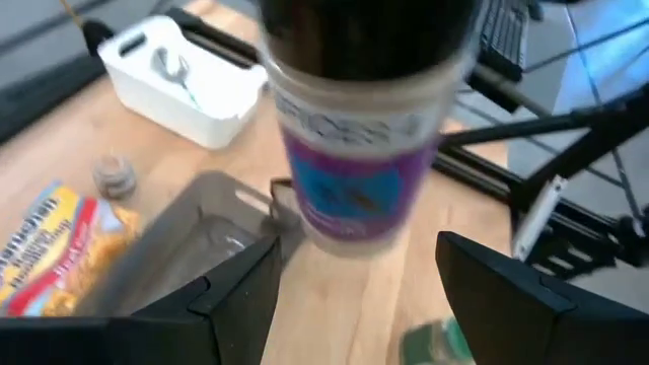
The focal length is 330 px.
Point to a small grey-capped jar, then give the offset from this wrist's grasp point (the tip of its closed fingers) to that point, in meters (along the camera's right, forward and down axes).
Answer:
(115, 174), offset (-0.247, 0.255, -0.031)

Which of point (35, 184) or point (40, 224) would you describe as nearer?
point (40, 224)

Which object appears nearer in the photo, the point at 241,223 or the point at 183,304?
the point at 183,304

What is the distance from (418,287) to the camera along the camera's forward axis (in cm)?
46.2

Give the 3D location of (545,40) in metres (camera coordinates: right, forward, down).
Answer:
(0.631, 0.941, -0.423)

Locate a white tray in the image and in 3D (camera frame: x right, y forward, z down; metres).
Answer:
(188, 75), at (-0.226, 0.531, -0.179)

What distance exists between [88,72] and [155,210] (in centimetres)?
25.0

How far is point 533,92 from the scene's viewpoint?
0.741m

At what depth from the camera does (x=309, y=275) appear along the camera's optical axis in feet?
1.398

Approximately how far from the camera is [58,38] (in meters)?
1.621

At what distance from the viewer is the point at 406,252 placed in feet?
1.607

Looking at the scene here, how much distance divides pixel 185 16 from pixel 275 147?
12.61 inches

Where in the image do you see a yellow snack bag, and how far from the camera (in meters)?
(51, 252), 0.310 meters

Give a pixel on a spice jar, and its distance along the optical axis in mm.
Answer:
[361,173], 87 mm

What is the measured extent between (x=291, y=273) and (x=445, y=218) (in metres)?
0.284

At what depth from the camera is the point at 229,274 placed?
7.5 cm

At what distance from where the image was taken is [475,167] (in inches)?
24.76

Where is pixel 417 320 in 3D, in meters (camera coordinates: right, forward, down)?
(0.119, 0.433, 0.179)

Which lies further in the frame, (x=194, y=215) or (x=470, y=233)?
(x=470, y=233)

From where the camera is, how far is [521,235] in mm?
558

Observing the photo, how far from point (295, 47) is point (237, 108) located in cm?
41.2
